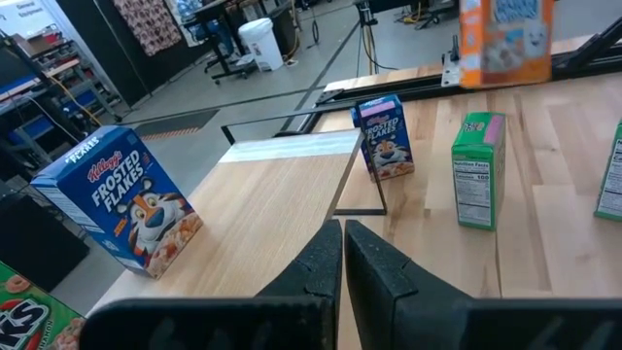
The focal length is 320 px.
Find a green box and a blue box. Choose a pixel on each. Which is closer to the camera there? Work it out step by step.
Green box: pixel (478, 149), depth ~ 31.7 cm
Blue box: pixel (107, 183), depth ~ 24.7 cm
Depths: 24.7 < 31.7
Closer to the camera: blue box
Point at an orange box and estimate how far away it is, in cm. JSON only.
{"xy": [506, 25], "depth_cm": 31.4}
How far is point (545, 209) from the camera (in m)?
0.376
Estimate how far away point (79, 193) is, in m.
0.230
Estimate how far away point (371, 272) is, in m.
0.071
